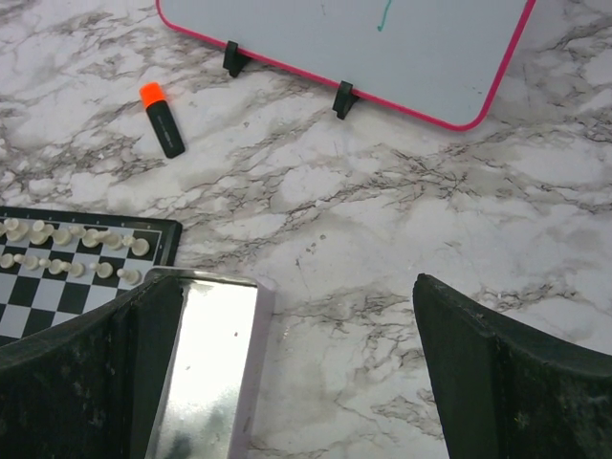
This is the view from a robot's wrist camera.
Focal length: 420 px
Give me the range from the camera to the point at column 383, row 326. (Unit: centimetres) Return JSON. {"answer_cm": 37.2}
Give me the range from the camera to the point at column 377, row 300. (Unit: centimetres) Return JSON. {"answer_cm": 38.1}
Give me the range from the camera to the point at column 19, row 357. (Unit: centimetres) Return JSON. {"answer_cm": 7.8}
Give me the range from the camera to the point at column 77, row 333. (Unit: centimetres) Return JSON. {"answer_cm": 9.1}
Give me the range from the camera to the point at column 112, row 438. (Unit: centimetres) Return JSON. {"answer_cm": 9.9}
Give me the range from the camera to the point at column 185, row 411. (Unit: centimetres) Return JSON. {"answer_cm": 37.9}
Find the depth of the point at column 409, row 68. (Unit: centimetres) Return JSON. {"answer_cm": 39.1}
